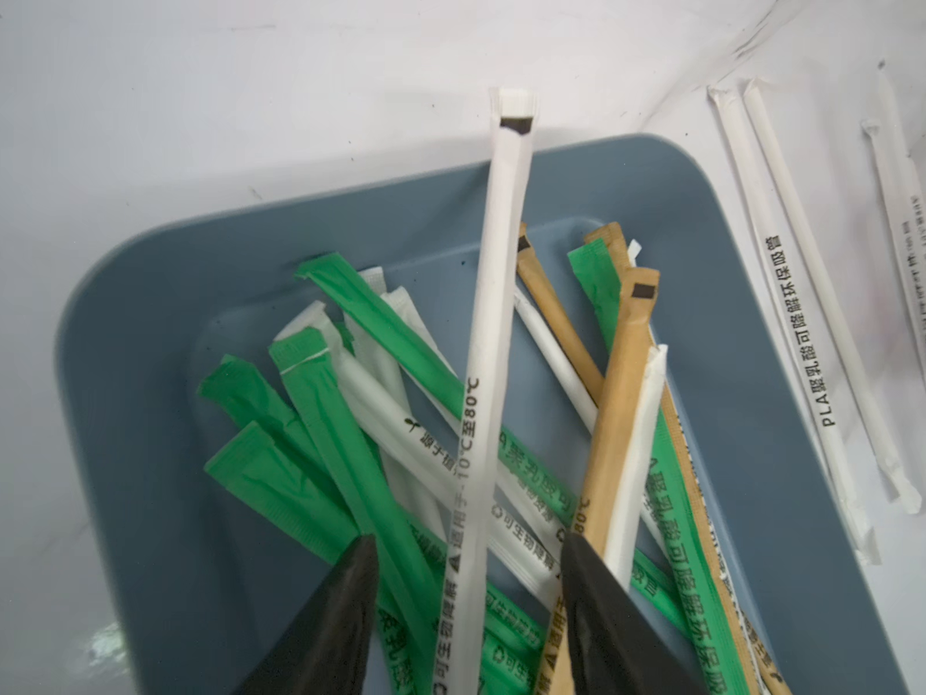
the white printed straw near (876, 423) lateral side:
Right
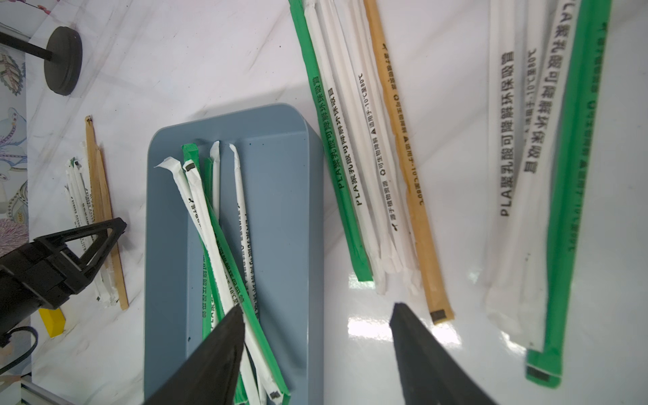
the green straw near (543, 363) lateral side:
Right
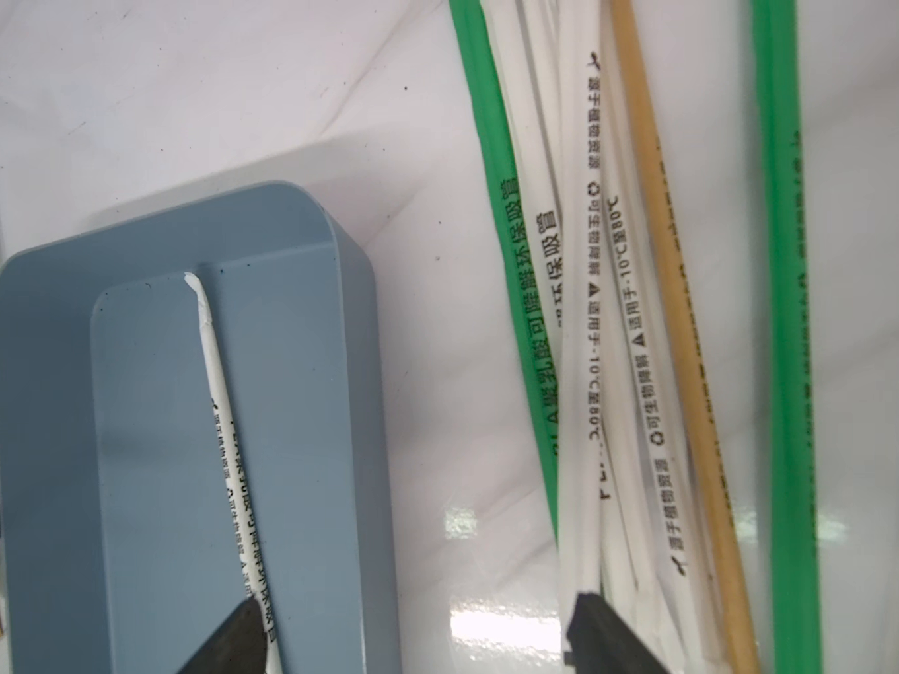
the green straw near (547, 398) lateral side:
Right
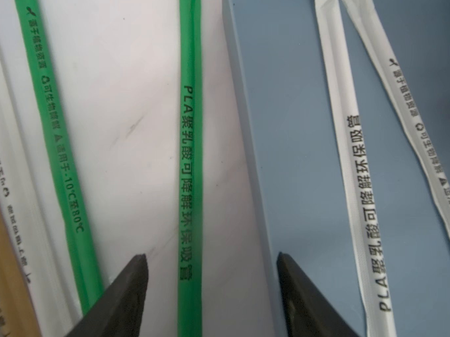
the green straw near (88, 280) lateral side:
Left
